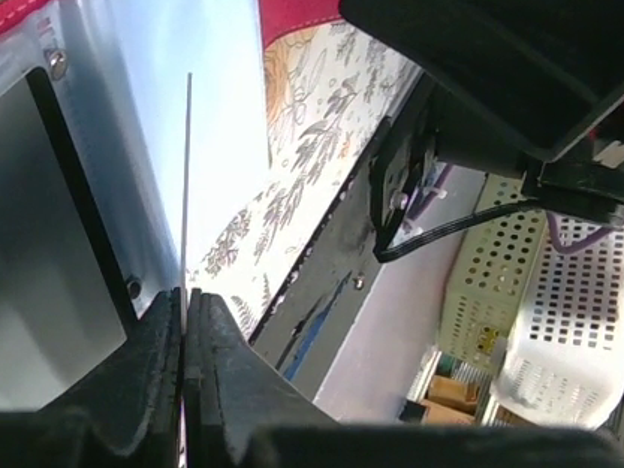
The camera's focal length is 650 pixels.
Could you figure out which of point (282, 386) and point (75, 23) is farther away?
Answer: point (75, 23)
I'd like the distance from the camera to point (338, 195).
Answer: approx. 340 millimeters
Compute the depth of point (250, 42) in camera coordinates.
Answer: approx. 177 millimeters
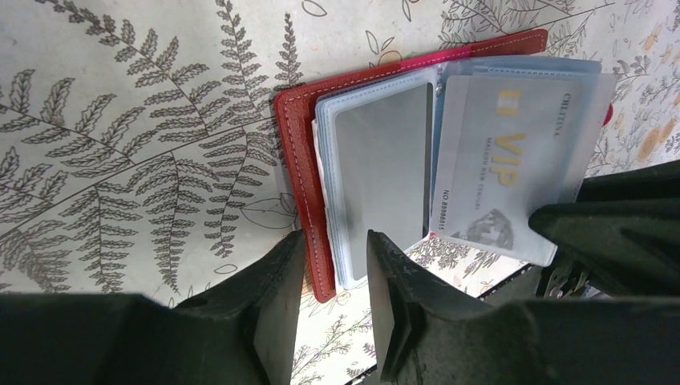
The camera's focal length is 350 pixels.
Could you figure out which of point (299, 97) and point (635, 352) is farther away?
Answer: point (299, 97)
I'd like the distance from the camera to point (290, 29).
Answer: approx. 118 millimeters
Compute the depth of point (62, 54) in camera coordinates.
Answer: approx. 90 millimeters
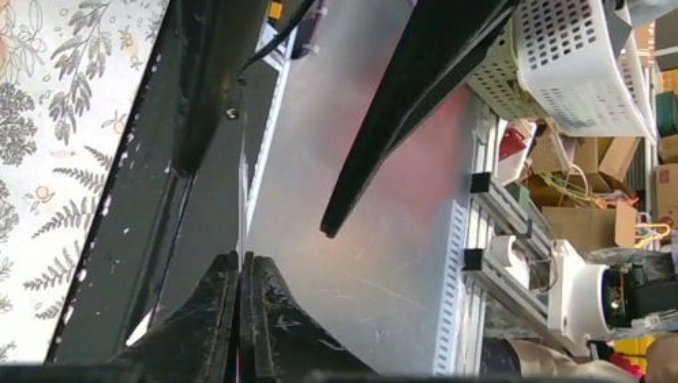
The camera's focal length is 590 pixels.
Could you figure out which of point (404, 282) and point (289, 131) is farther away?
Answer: point (404, 282)
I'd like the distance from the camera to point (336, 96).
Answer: approx. 592 millimeters
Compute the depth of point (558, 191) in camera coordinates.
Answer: approx. 3269 millimeters
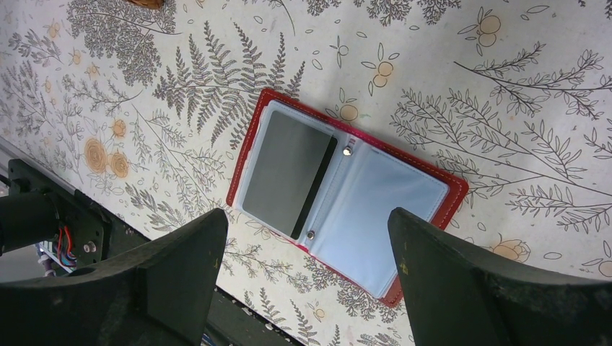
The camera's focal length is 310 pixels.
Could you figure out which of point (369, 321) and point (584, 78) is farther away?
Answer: point (369, 321)
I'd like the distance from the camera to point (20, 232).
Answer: approx. 343 millimeters
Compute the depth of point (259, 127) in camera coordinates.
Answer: approx. 236 millimeters
